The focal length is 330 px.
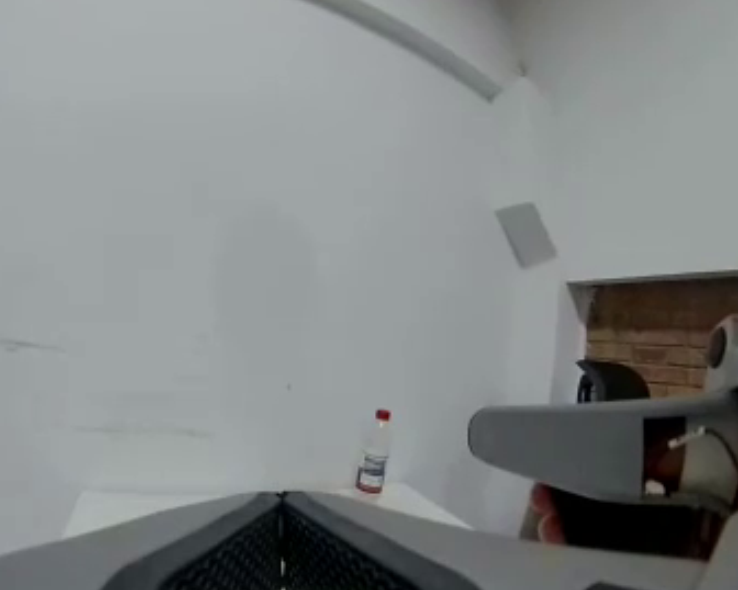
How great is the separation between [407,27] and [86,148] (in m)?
1.058

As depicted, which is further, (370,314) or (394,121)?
(394,121)

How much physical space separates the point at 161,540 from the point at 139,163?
756 millimetres

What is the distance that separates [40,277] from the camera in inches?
17.44

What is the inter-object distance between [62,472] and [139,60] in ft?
3.143

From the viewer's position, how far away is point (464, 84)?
1.220m

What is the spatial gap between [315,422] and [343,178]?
626 millimetres

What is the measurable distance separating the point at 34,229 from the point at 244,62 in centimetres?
65.2

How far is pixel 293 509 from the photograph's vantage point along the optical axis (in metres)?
0.089

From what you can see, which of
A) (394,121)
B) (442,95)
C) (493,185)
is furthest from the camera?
(493,185)

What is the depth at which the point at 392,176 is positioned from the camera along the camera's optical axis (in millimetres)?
951

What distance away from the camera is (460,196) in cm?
111.2

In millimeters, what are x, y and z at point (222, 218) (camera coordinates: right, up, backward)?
(-313, 175, -670)

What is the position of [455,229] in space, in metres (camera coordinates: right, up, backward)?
(0.281, 0.211, -1.084)

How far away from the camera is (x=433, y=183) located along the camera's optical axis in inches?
41.22

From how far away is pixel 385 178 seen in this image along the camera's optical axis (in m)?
0.937

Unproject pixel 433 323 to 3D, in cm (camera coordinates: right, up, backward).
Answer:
(19.2, -8.3, -99.6)

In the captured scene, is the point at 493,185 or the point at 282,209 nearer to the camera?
the point at 282,209

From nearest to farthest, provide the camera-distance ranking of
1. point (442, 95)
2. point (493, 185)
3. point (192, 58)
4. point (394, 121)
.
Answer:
1. point (192, 58)
2. point (394, 121)
3. point (442, 95)
4. point (493, 185)

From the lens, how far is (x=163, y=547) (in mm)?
53

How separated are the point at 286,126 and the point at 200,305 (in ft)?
1.645

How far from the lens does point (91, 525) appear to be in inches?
13.98

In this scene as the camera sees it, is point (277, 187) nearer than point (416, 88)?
Yes
